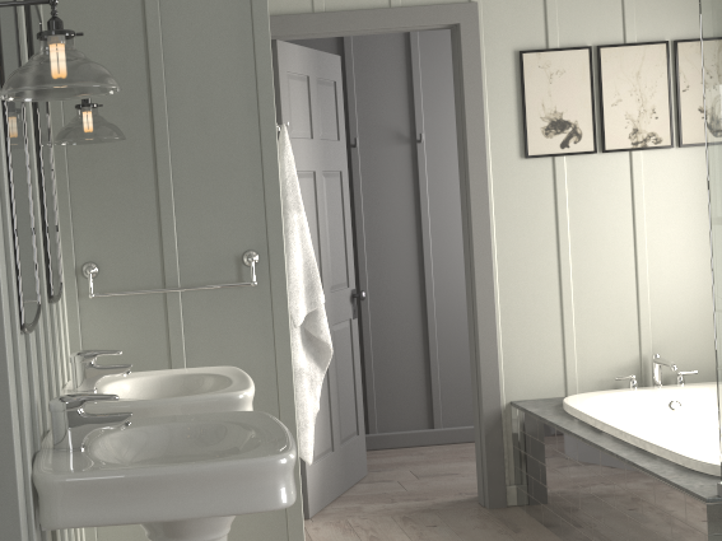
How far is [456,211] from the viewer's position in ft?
20.9

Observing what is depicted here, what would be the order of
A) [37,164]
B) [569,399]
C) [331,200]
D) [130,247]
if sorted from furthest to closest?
[331,200] > [569,399] > [130,247] > [37,164]

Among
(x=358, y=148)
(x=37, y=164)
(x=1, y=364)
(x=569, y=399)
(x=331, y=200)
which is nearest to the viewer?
(x=1, y=364)

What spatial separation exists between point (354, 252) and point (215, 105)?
8.46 feet

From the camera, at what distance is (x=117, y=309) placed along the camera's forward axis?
373 cm

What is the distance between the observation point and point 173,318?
3.76 m

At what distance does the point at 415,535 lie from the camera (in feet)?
15.5

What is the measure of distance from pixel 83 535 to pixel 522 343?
2.26 m

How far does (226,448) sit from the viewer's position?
8.57ft

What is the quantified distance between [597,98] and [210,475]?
3.38m

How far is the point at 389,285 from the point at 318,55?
4.94ft

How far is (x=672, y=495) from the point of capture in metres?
3.65

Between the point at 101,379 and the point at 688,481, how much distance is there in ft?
5.96

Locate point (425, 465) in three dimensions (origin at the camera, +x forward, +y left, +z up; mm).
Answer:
(5930, -325, -1005)

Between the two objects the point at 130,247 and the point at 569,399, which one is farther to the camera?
the point at 569,399

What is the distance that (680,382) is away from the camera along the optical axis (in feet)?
16.9

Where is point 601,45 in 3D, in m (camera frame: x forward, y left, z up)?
(5.09, -1.02, 0.97)

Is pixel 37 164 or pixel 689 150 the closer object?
pixel 37 164

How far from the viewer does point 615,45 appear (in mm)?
5087

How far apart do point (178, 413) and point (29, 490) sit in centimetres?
87

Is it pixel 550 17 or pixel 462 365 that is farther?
pixel 462 365

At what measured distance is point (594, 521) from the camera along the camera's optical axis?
4279mm

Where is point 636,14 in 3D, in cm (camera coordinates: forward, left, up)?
(512, -117, 110)
